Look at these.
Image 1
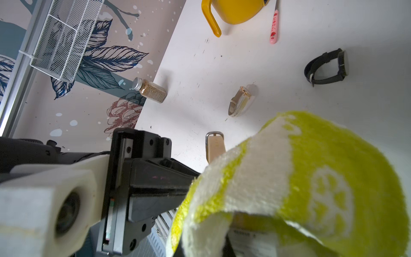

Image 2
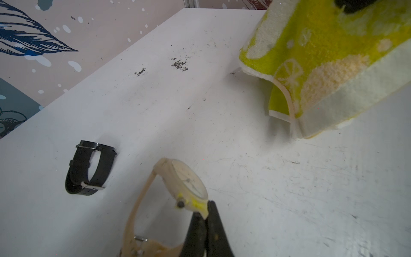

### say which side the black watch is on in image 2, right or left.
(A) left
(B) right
(A)

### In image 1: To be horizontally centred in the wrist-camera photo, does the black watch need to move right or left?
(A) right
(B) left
(B)

